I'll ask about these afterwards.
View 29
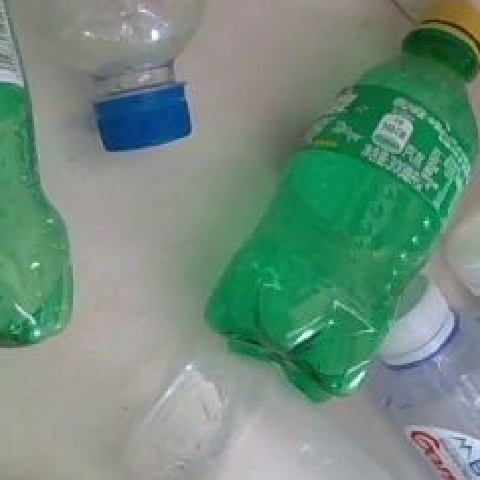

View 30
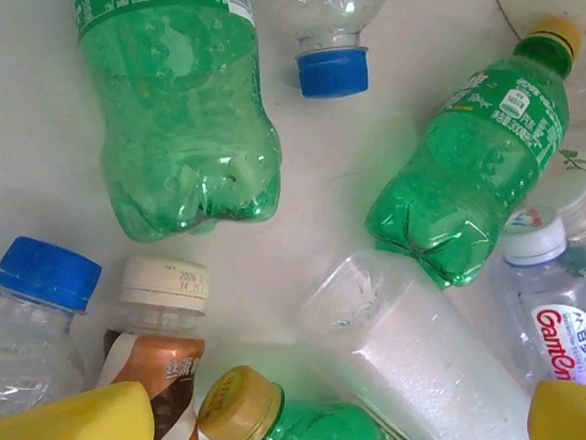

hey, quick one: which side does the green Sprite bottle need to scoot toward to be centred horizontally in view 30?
Left.
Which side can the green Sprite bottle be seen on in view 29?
Right.
